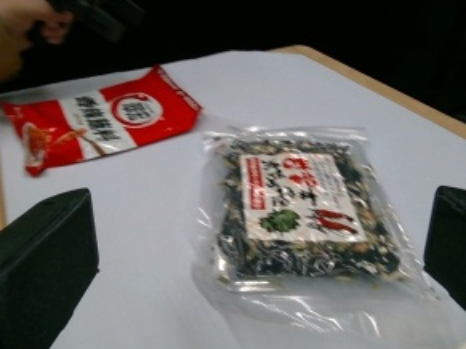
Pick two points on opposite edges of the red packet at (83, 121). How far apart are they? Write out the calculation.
Actual size ~ 21.0 cm
Opposite edges: (21, 139), (186, 93)
Size in pixels = sqrt((186 - 21)**2 + (139 - 93)**2) = 171 px
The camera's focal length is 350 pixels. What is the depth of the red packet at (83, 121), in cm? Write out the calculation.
Depth = focal length * actual size / size in pixels = 350 * 21.0 / 171 = 43.0 cm
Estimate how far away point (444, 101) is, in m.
1.60
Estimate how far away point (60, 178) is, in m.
0.36
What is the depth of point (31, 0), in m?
0.41
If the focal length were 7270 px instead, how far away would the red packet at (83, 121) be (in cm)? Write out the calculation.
Depth = focal length * actual size / size in pixels = 7270 * 21.0 / 171 = 892.8 cm
